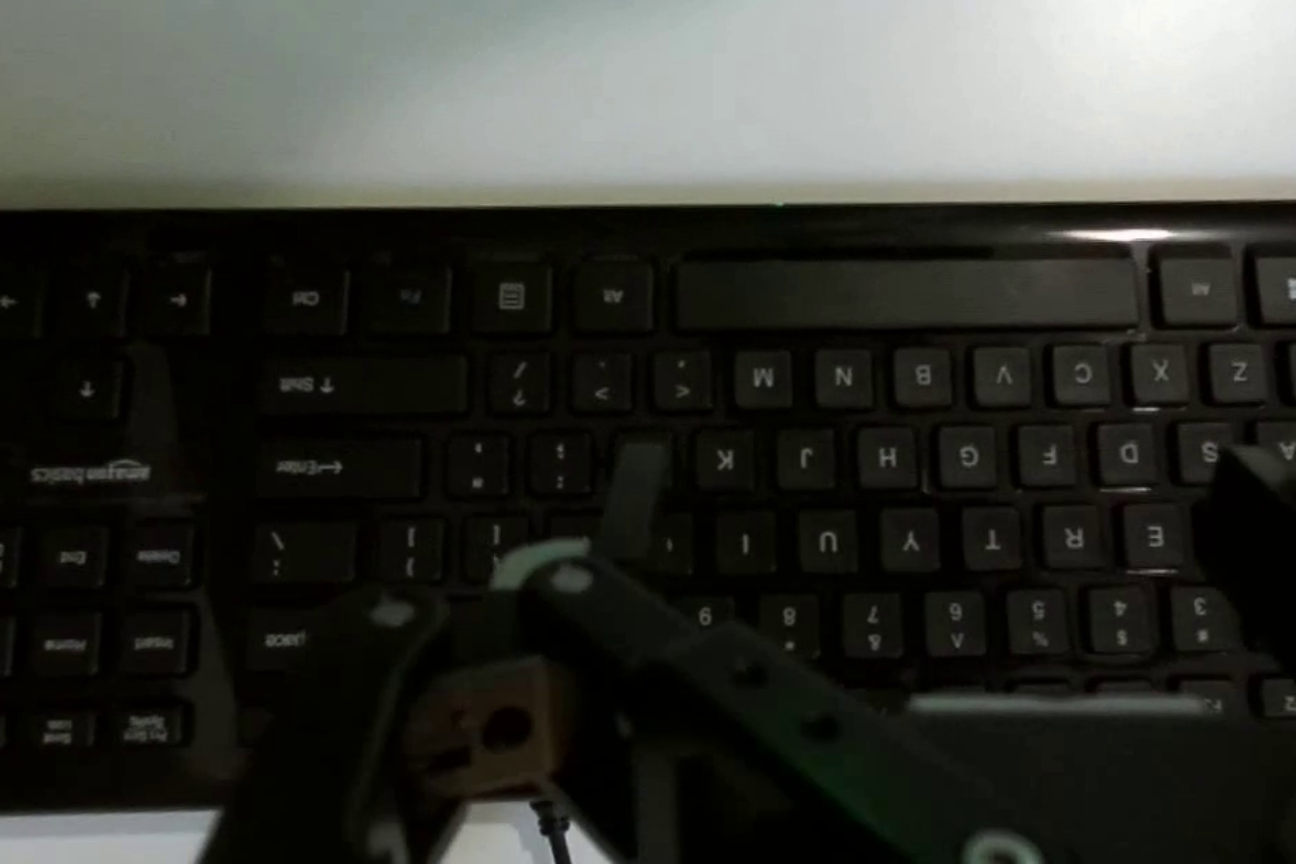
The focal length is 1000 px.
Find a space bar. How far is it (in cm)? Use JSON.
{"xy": [1036, 290], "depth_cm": 24.2}
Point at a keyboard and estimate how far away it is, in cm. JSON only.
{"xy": [221, 414], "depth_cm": 23.4}
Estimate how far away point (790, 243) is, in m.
0.244
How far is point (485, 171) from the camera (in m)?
0.258
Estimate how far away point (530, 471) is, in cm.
23.2
